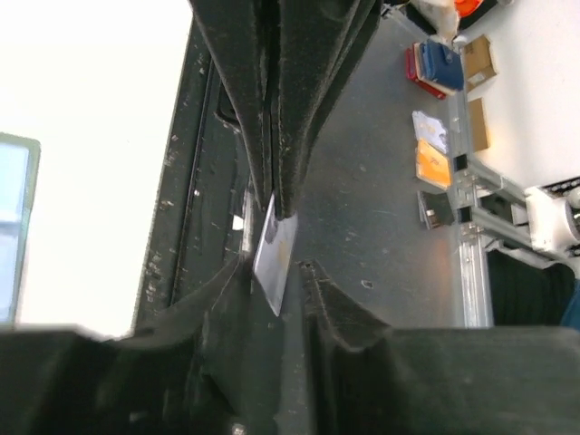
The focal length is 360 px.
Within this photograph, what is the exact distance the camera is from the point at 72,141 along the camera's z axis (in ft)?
1.00

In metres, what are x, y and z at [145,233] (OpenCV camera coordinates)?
(-0.136, 0.011, 0.327)

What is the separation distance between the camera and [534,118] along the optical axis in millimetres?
2153

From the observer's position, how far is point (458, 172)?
27.47 inches

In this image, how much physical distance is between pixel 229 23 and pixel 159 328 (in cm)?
6.9

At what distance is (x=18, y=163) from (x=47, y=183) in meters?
0.02

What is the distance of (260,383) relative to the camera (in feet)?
1.18

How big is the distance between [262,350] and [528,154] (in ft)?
7.73

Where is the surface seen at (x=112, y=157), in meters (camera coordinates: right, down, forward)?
(-0.165, -0.059, 0.324)

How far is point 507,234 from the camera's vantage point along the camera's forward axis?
0.74m

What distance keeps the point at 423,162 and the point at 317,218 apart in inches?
11.11

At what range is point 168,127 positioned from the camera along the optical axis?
36.3 cm

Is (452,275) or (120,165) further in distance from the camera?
(452,275)

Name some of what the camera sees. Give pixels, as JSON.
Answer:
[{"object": "credit card", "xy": [273, 246]}]

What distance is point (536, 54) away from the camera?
2220 millimetres

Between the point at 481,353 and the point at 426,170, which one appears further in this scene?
the point at 426,170

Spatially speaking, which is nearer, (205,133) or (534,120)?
(205,133)

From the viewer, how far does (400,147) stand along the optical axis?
604mm
